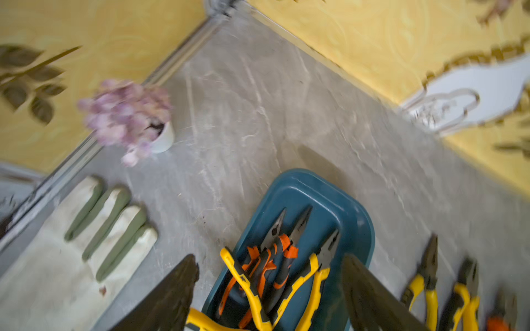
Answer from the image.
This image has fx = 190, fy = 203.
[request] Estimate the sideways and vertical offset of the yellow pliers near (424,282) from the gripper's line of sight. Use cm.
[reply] right: 25.9 cm; down: 21.7 cm
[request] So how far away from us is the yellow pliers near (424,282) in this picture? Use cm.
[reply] about 30.4 cm
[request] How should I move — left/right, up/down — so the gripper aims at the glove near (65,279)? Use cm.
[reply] left: 26.7 cm; down: 15.5 cm
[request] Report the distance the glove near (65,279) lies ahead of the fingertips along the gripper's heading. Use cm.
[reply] about 8.9 cm
